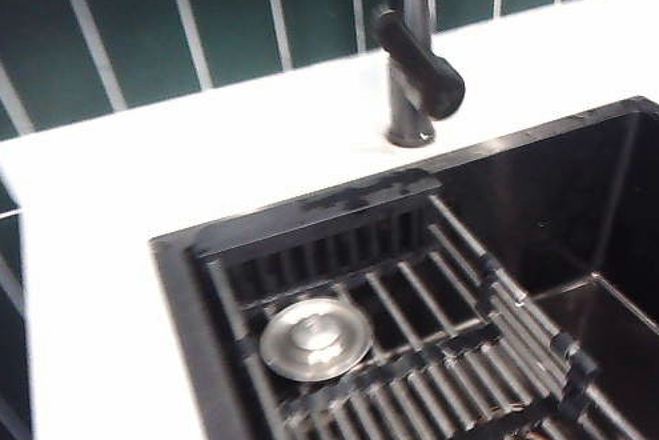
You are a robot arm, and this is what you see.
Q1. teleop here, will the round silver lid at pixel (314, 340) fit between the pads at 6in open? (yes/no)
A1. Yes.

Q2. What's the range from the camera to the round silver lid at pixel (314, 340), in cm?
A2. About 46.1cm.

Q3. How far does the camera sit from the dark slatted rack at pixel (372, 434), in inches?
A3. I'd say 16.4in.

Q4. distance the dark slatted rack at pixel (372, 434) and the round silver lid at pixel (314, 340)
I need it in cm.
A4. 8.7cm or so.

